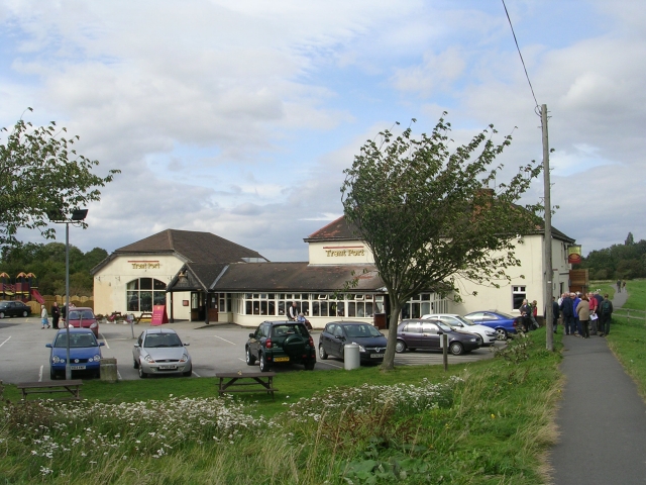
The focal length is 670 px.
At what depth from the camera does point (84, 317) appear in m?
37.2

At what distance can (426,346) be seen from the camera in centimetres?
2734

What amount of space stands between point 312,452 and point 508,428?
280 cm

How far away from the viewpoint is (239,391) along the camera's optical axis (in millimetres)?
16516

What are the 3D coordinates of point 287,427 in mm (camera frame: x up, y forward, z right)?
(-2639, 9547, -511)

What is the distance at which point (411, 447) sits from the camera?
7.68 metres

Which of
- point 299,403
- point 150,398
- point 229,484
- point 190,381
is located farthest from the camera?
point 190,381

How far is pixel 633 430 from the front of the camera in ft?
30.2

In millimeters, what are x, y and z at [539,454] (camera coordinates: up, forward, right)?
(-2510, 7953, 2570)

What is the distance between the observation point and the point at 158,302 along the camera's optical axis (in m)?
52.0

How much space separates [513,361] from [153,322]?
34.8m

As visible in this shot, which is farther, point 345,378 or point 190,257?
point 190,257

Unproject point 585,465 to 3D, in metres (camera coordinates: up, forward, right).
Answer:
(-2.51, 7.56, 2.97)

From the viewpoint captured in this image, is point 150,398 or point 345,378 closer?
point 150,398

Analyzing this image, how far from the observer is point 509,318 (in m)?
34.1

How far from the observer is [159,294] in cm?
5225

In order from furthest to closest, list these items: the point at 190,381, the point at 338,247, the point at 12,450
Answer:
the point at 338,247
the point at 190,381
the point at 12,450

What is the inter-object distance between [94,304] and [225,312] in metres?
13.7

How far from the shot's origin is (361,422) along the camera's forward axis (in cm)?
848

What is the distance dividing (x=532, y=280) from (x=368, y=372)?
22.4 metres

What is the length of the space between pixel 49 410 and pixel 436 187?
484 inches

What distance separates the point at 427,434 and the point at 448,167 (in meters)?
12.1

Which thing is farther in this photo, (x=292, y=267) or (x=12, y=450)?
(x=292, y=267)
